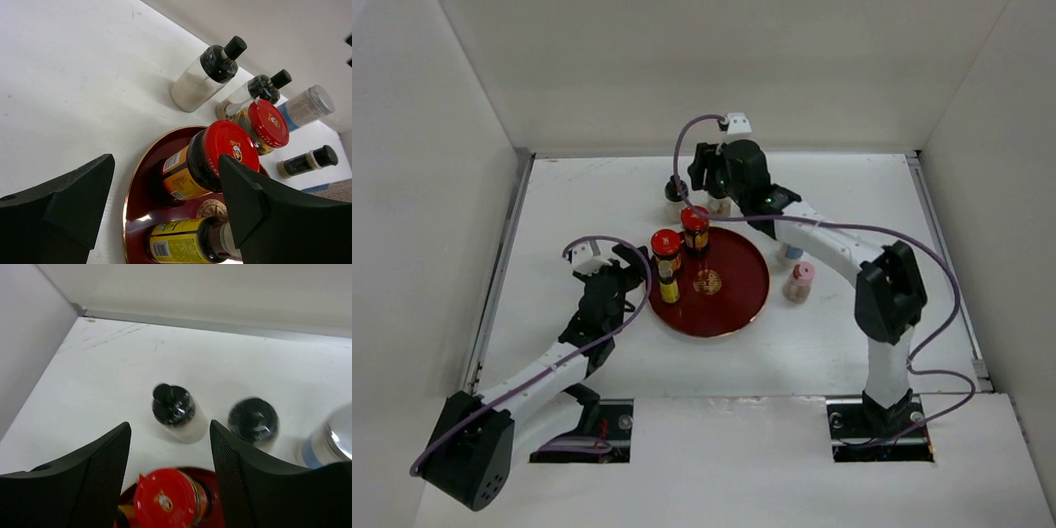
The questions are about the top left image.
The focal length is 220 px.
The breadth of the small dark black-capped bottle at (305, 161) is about 3.7 cm.
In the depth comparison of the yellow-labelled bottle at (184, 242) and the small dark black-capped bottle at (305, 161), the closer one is the yellow-labelled bottle.
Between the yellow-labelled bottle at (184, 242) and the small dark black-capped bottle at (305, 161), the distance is 34.7 cm.
